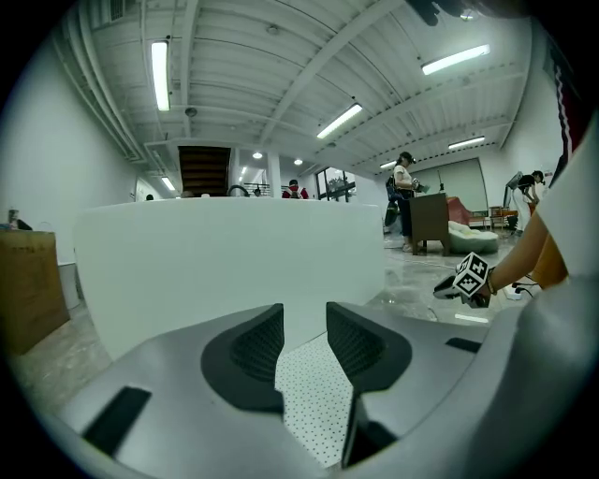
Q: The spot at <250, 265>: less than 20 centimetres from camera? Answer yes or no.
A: No
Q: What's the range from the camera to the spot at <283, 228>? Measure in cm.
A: 44.9 centimetres
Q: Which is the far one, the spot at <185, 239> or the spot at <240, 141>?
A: The spot at <240, 141>
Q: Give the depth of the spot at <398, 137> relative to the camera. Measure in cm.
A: 308.4 centimetres
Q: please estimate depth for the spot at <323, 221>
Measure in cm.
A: 54.9 centimetres
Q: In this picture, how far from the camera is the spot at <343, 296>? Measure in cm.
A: 61.1 centimetres
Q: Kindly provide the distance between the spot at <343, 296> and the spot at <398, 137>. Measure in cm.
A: 476.2 centimetres
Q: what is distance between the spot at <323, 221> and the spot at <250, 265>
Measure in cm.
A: 31.7 centimetres
